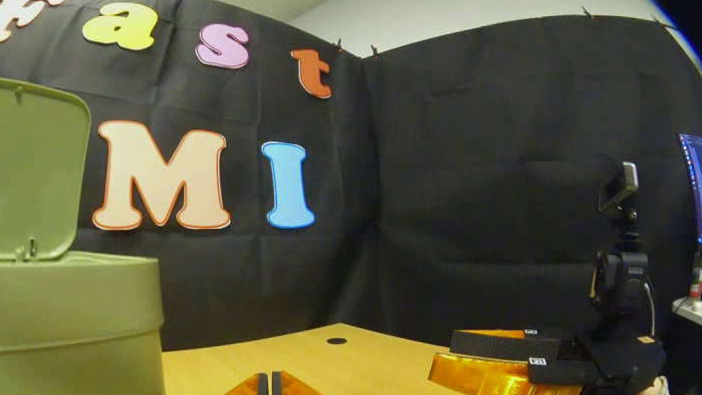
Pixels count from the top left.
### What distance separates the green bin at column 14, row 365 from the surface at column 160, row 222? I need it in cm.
63.4 cm

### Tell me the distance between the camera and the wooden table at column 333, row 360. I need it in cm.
61.1 cm

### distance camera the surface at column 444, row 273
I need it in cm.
100.6 cm

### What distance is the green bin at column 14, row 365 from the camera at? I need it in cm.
5.6 cm

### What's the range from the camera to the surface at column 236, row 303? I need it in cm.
72.8 cm

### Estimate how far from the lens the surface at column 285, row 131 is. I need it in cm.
96.4 cm

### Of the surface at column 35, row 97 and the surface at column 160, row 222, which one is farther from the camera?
the surface at column 160, row 222

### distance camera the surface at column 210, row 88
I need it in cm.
80.2 cm

